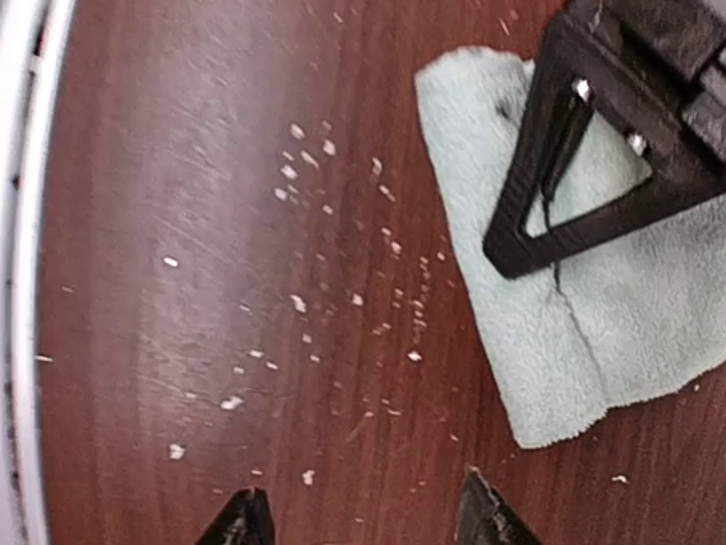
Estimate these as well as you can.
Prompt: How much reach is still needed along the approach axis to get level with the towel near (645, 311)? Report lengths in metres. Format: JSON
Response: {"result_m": 0.083}

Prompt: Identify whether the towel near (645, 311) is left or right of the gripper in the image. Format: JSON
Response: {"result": "right"}

